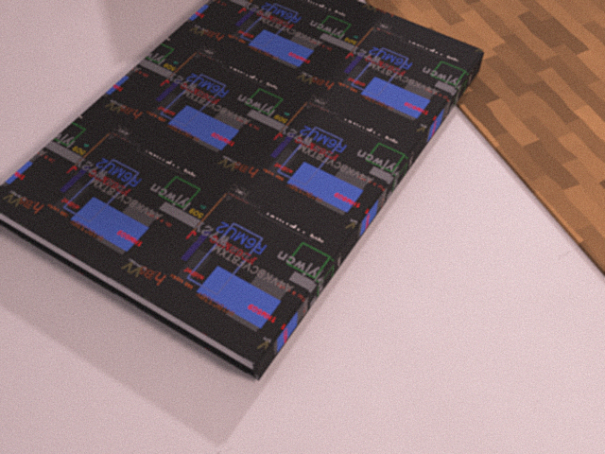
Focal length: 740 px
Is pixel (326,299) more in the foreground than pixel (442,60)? yes
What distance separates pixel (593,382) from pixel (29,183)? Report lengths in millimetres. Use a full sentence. Going straight from pixel (593,382) to pixel (29,183) covers 216 millimeters.
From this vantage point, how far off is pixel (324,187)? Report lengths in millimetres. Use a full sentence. The distance from the camera to pixel (324,187) is 280 millimeters.
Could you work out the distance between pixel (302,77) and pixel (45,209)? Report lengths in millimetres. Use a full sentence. The Euclidean distance from pixel (302,77) to pixel (45,209) measures 119 millimeters.
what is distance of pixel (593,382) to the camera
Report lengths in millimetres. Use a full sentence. The scene depth at pixel (593,382) is 250 millimeters.
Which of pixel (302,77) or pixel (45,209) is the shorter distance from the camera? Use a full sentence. In this photo, of pixel (302,77) and pixel (45,209), the one closer to the camera is pixel (45,209).
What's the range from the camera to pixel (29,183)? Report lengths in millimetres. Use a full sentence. The range from the camera to pixel (29,183) is 280 millimeters.
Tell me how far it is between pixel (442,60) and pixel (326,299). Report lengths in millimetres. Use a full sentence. The distance of pixel (442,60) from pixel (326,299) is about 126 millimeters.
